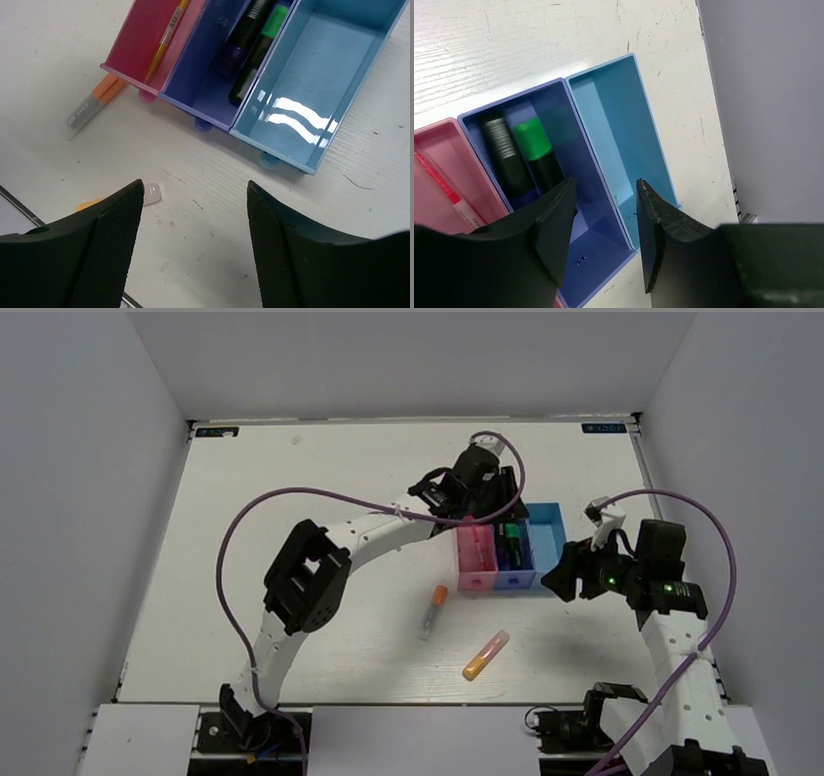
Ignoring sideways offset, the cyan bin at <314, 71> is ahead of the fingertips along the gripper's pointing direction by 15.3 centimetres.
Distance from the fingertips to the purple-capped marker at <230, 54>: 17.6 centimetres.
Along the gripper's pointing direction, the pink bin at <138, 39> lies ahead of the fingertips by 18.9 centimetres.
